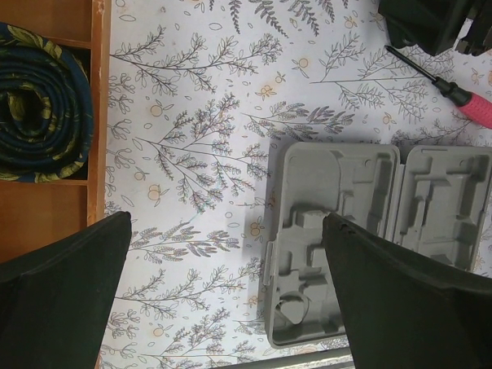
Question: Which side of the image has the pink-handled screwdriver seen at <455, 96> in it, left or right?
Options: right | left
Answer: right

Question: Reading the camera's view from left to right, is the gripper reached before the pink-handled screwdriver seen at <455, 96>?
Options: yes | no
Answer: yes

